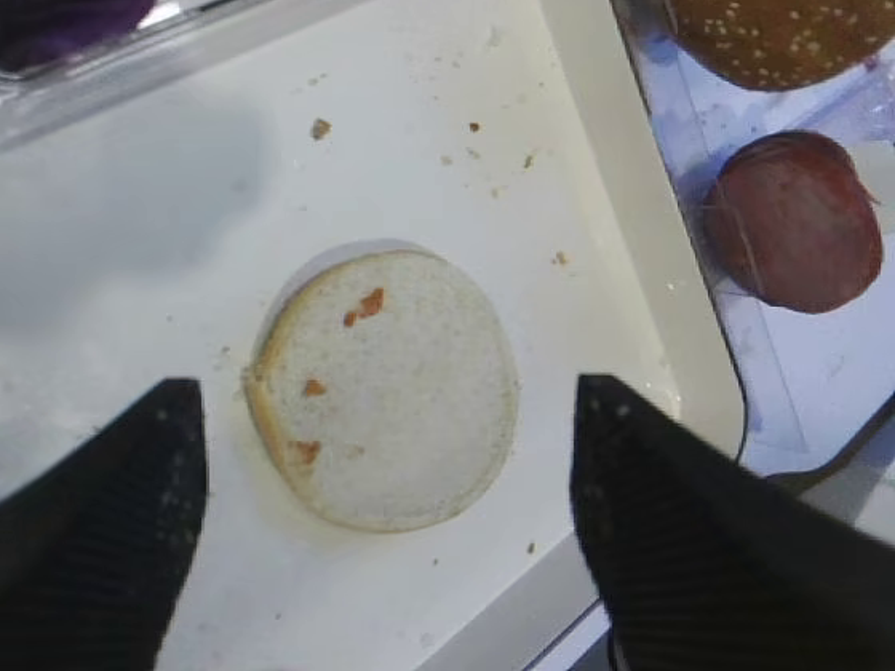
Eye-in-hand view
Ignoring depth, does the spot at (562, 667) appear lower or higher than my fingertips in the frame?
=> Lower.
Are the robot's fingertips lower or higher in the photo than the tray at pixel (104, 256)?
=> Lower.
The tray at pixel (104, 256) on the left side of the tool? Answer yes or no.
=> Yes
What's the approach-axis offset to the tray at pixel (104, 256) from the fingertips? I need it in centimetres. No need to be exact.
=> 10 centimetres.
